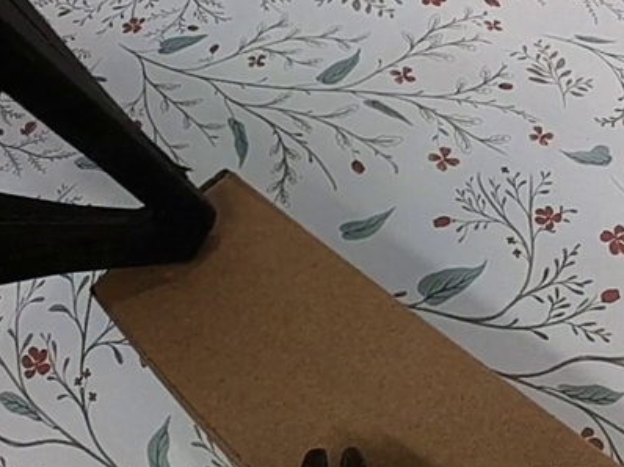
Prompt: Pick the farther one: point x=333, y=234 or point x=526, y=372.
Response: point x=333, y=234

Prompt: How far into the scene is point x=326, y=331, counting from the camera in millimetres? Number only.
Response: 117

Prompt: Identify whichever of point x=166, y=50 and point x=29, y=427 lies farther from the camera.
Response: point x=166, y=50

Prompt: Which would the camera see as farther away: point x=214, y=105 or point x=582, y=347?
Response: point x=214, y=105

